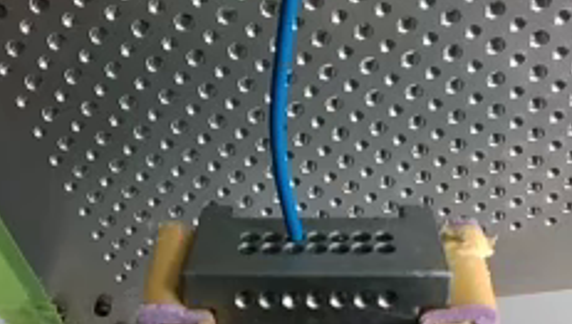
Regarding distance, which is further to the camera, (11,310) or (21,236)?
(11,310)

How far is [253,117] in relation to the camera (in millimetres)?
381

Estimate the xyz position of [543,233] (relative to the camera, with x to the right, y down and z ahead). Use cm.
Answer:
(15.2, 4.2, 43.8)

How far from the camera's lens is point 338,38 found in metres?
0.344

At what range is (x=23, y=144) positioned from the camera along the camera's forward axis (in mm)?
388

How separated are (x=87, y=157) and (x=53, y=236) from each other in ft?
0.225

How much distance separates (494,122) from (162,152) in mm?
173

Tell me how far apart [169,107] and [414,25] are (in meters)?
0.127

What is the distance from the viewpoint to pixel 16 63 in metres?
0.352

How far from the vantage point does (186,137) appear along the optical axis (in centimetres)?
38.6

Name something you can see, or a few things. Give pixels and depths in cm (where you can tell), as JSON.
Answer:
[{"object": "black connector", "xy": [315, 273], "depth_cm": 11.0}, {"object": "blue cable", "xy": [283, 72]}]

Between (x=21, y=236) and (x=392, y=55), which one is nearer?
(x=392, y=55)

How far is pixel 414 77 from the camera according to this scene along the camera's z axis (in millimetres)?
360

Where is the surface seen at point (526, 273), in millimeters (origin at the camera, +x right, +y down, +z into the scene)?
(149, 69, 460)

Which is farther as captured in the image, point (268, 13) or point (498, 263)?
point (498, 263)

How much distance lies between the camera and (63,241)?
439mm

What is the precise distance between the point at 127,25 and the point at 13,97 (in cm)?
7.3

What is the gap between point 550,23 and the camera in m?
0.338
